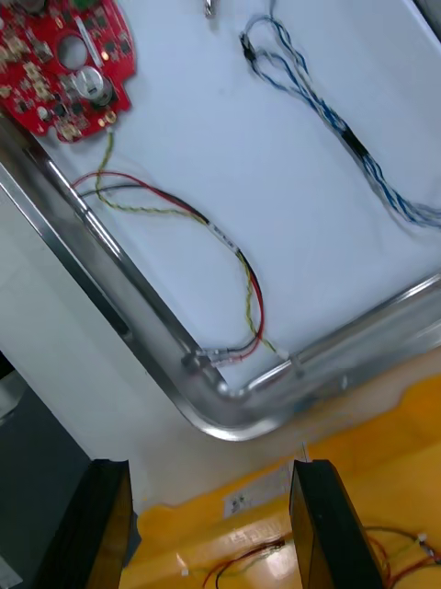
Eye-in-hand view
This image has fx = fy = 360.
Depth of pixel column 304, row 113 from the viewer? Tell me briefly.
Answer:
Approximately 202 mm.
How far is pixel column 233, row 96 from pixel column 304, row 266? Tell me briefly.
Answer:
roughly 108 mm
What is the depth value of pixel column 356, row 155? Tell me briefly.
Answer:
Maybe 203 mm.
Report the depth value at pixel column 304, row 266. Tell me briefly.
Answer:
It's roughly 226 mm from the lens.
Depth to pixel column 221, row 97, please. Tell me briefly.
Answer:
That's 209 mm.
